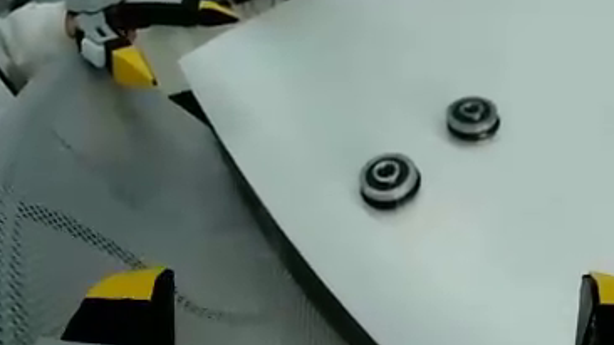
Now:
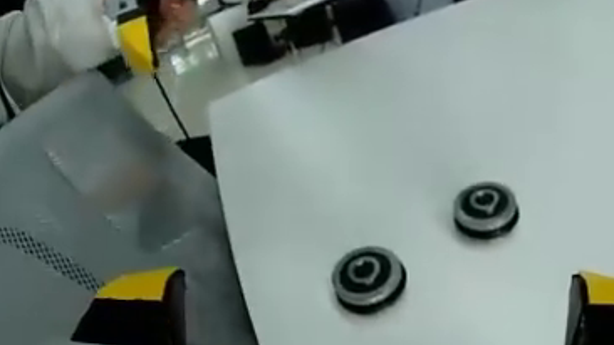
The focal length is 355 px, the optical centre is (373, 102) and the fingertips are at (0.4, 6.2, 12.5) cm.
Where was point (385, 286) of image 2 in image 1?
[405, 185]
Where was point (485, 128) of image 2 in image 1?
[459, 55]
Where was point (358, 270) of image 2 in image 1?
[381, 171]
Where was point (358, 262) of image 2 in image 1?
[381, 165]
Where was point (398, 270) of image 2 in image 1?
[414, 171]
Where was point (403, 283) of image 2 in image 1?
[418, 182]
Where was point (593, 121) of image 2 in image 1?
[551, 50]
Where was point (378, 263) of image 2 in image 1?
[398, 166]
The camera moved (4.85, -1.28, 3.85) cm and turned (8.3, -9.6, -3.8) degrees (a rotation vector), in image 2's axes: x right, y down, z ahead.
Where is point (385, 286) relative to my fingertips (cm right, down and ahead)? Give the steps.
Match in image 1: (405, 185)
Lens distortion: large, but it mostly cancels out here
With the camera's turn undone = (405, 185) rotated by (-8.3, 9.6, 3.8) degrees = (462, 249)
Disparity in x = 462 - 385 = 77 px
Pixels from centre = 462 - 373 = 89 px
Depth = (focal length * move right - pixels from centre * move ahead) / disparity = (355 * 4.85 - 89 * 3.85) / 77 = (1721.75 - 342.65) / 77 = 1379.1 / 77 = 17.9 cm
Right of the camera: about 0.7 cm
Down from the camera: about 10.3 cm
Offset = (right, down, depth) - fingertips = (0.7, 10.3, 17.9) - (0.4, 6.2, 12.5) = (0.3, 4.1, 5.4) cm
Would closing now pinch that exact spot? no
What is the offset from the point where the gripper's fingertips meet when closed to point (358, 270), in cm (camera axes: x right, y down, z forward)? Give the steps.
Match in image 1: (381, 171)
Lens distortion: large, but it mostly cancels out here
With the camera's turn undone = (381, 171) rotated by (-8.3, 9.6, 3.8) degrees = (436, 231)
Disparity in x = 436 - 358 = 78 px
Pixels from centre = 436 - 373 = 63 px
Depth = (focal length * move right - pixels from centre * move ahead) / disparity = (355 * 4.85 - 63 * 3.85) / 78 = (1721.75 - 242.55) / 78 = 1479.2 / 78 = 19.0 cm
Right of the camera: about -0.9 cm
Down from the camera: about 9.8 cm
Offset = (right, down, depth) - fingertips = (-0.9, 9.8, 19.0) - (0.4, 6.2, 12.5) = (-1.3, 3.6, 6.5) cm
Would closing now pinch that exact spot? no
